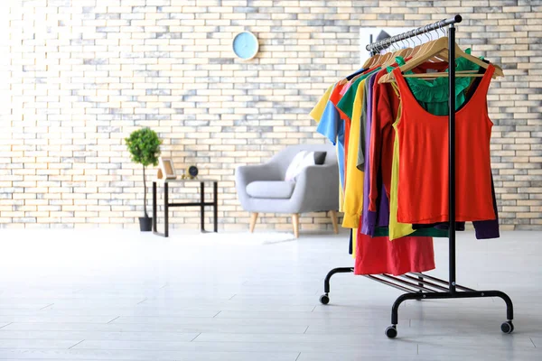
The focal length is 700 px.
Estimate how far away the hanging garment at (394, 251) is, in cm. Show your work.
Edge pixels: (354, 250), (433, 251)
Actual size ~ 33.2 cm
Size in the image = sqrt((433 - 354)**2 + (251 - 250)**2) = 79 px
Distance from the camera = focal length * actual size / size in the image = 700 * 33.2 / 79 = 294.2 cm
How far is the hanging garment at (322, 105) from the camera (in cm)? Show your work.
Edge pixels: (333, 84), (316, 123)
Actual size ~ 19.4 cm
Size in the image = sqrt((333 - 316)**2 + (123 - 84)**2) = 43 px
Distance from the camera = focal length * actual size / size in the image = 700 * 19.4 / 43 = 315.8 cm
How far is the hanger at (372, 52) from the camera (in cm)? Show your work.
Edge pixels: (374, 42), (369, 68)
Actual size ~ 12.4 cm
Size in the image = sqrt((374 - 369)**2 + (68 - 42)**2) = 26 px
Distance from the camera = focal length * actual size / size in the image = 700 * 12.4 / 26 = 333.8 cm
